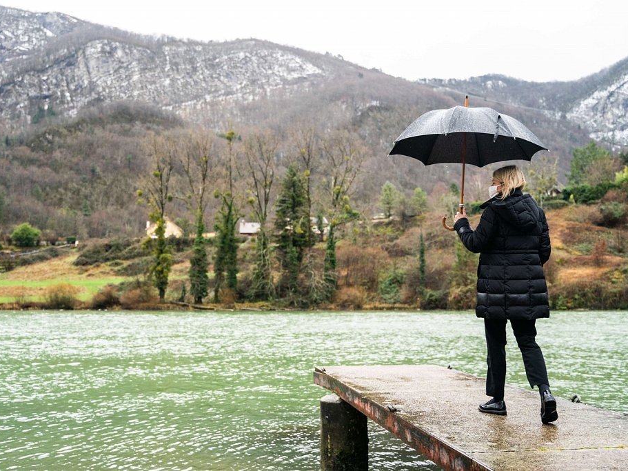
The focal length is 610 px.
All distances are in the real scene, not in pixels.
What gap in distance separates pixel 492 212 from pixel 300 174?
40323 mm

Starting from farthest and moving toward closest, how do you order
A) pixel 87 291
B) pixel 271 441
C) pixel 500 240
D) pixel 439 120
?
pixel 87 291 > pixel 271 441 > pixel 439 120 > pixel 500 240

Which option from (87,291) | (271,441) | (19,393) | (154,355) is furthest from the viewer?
(87,291)

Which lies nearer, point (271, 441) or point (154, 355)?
point (271, 441)

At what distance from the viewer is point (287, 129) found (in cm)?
5299

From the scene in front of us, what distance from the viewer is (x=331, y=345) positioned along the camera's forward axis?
18.9m

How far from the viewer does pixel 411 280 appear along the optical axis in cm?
4219

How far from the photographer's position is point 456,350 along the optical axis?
17436 millimetres

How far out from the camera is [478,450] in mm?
4015

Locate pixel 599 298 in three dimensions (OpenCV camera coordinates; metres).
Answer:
(16.99, 3.74, 36.98)

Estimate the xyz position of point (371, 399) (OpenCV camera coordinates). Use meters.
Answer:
(0.53, 1.52, 5.70)

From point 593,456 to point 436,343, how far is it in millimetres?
15929

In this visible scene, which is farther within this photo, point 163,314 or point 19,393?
point 163,314

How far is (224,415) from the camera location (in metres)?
9.29

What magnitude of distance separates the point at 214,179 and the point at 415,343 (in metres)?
30.8

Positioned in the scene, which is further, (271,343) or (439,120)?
(271,343)

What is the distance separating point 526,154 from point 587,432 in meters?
2.65

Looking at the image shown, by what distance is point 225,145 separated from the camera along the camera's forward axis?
5054 cm

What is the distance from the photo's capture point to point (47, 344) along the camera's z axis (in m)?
19.3

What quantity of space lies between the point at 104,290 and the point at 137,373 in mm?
28571

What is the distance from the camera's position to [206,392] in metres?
11.1

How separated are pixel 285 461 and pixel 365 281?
121 ft

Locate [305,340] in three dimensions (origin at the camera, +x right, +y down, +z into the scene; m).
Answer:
(-0.28, 3.56, 20.86)
